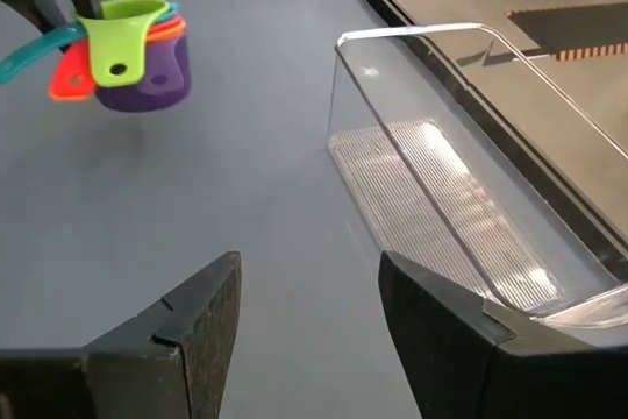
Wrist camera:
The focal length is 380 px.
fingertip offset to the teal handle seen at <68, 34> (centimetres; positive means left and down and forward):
[+15.0, -7.8, +17.3]
